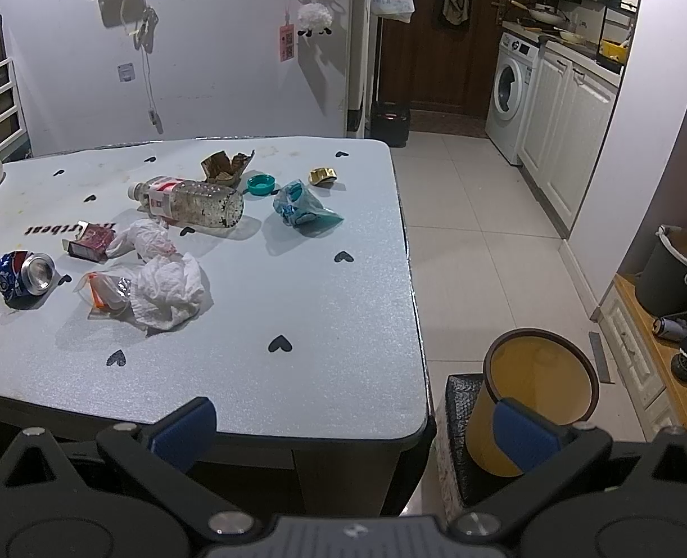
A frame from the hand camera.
- Which one is closer up, the point at (125, 297) or the point at (162, 482)?
- The point at (162, 482)
- Work out how far the point at (162, 482) is from the point at (125, 297). (in cm)
- Around 47.7 centimetres
- The point at (622, 422) or the point at (272, 404), farther from camera?
- The point at (622, 422)
- How far off is the point at (652, 138) from whoever took this picture, in cm?
- Around 112.3 centimetres
- Distance of the point at (419, 113) from the lens, in cm?
- Around 312.8 centimetres
- depth of the point at (600, 46)
(in cm)
- Around 141.2 centimetres
- How far apart are the point at (622, 422) and the point at (600, 46) in real space, point to point, in cm?
- Around 158.6 centimetres
